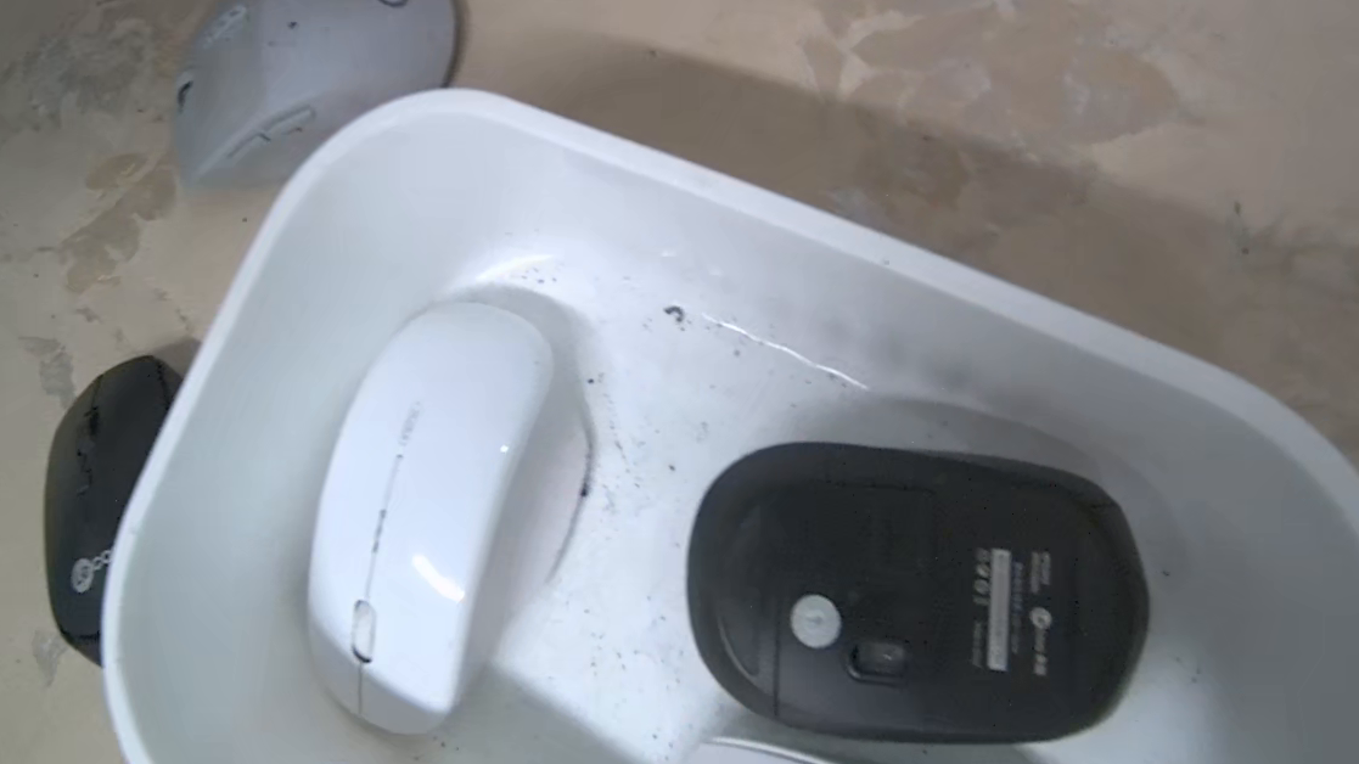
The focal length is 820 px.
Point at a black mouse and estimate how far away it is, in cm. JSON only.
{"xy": [104, 441], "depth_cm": 25.9}
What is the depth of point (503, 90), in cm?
27.3
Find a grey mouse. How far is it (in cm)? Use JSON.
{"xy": [330, 34], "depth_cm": 25.5}
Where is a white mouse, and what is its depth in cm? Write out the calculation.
Pixel: (460, 445)
Opposite edges: (325, 480), (555, 556)
Size in the image = sqrt((555 - 325)**2 + (556 - 480)**2) = 242 px
True size ~ 6.6 cm
Distance = focal length * true size / size in the image = 820 * 6.6 / 242 = 22.4 cm
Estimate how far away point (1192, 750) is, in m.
0.182
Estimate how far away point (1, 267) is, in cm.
32.7
